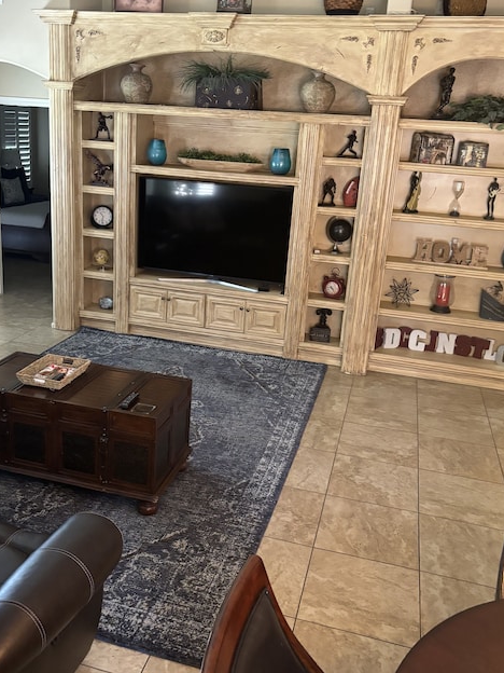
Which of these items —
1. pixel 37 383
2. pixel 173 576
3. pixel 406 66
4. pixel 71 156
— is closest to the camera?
pixel 173 576

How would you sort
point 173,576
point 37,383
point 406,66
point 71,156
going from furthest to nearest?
1. point 71,156
2. point 406,66
3. point 37,383
4. point 173,576

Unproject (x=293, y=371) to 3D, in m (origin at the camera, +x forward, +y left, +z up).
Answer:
(5.45, -0.35, -0.30)

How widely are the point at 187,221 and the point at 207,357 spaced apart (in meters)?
1.25

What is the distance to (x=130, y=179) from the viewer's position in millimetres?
5668

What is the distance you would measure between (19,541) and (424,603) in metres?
1.76

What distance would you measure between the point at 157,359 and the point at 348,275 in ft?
5.91

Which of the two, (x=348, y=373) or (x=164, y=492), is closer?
(x=164, y=492)

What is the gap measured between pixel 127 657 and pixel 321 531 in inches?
48.0

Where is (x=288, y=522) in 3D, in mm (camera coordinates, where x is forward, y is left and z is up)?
(3398, -187, -974)

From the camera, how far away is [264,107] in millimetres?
5548

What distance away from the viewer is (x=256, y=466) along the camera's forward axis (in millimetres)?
3912

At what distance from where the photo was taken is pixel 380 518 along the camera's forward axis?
3.50 meters

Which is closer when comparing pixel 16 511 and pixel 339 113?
pixel 16 511

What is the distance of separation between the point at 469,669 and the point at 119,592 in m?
1.77

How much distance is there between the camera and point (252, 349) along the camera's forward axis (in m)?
5.82

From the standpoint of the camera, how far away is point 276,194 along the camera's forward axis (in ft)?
17.9

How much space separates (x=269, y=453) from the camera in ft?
13.4

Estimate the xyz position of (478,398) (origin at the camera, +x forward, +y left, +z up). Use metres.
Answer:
(5.23, -1.82, -0.49)

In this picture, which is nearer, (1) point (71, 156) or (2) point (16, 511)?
(2) point (16, 511)

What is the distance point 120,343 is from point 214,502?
8.69 ft

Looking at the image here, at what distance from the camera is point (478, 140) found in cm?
519

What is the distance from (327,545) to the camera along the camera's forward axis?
324 cm
